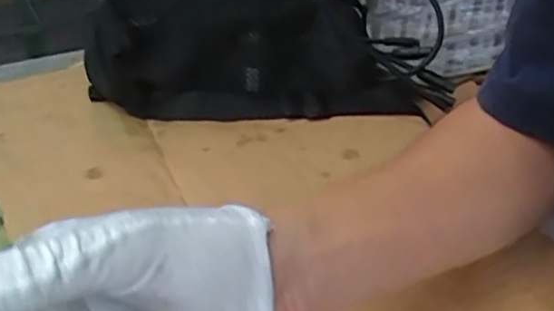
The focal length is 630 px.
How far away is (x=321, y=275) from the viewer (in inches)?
10.35

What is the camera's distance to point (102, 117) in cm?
53.0

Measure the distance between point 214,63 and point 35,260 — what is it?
0.34 meters

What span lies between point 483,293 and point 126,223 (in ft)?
0.76

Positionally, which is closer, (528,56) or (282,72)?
(528,56)

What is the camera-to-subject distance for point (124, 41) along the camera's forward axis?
20.71 inches

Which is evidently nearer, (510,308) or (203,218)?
(203,218)

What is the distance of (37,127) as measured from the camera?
20.06 inches

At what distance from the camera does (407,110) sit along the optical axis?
52.5 cm

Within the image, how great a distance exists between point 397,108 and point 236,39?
5.68 inches

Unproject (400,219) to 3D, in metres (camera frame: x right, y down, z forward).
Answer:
(0.059, 0.031, 0.303)

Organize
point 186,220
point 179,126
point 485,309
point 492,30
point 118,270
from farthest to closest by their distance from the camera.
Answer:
1. point 492,30
2. point 179,126
3. point 485,309
4. point 186,220
5. point 118,270

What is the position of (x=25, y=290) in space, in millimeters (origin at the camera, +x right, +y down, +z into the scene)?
(-72, 39, 186)

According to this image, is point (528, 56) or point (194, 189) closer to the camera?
point (528, 56)

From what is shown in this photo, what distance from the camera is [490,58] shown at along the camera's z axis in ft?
6.65

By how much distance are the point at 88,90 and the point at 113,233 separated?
371 mm

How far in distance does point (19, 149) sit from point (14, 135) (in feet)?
0.07

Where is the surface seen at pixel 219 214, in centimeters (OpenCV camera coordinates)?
(-2.1, 2.2, 23.7)

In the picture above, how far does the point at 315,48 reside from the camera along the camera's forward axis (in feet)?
1.71

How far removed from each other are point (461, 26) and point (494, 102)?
1.67m

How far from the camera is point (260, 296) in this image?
23.6 cm

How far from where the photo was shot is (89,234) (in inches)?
8.12

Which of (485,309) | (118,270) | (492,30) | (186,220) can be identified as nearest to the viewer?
(118,270)
